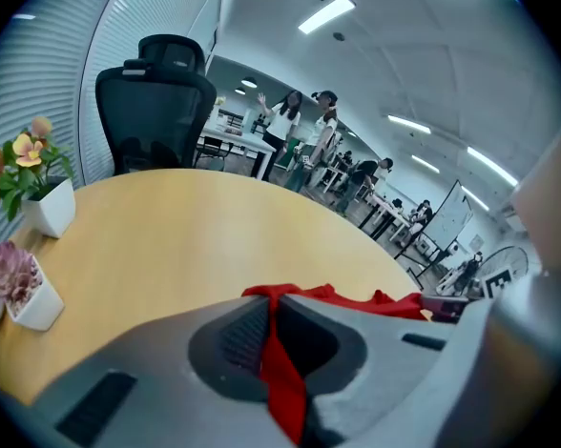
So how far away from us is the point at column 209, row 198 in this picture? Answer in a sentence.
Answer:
The point at column 209, row 198 lies at roughly 0.29 metres from the camera.
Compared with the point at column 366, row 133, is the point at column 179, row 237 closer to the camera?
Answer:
Yes
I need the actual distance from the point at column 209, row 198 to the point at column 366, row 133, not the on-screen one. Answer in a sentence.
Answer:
The actual distance between the point at column 209, row 198 and the point at column 366, row 133 is close to 5.54 metres.
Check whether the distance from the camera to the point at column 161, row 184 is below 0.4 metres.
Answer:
Yes
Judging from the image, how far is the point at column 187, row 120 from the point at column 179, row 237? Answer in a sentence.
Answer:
The distance from the point at column 187, row 120 to the point at column 179, row 237 is 0.43 metres.
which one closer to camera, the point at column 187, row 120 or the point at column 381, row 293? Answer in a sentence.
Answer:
Comparing the point at column 187, row 120 and the point at column 381, row 293, the smaller distance from the camera belongs to the point at column 381, row 293.
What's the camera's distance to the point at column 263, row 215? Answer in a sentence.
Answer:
The point at column 263, row 215 is at a depth of 0.33 metres.
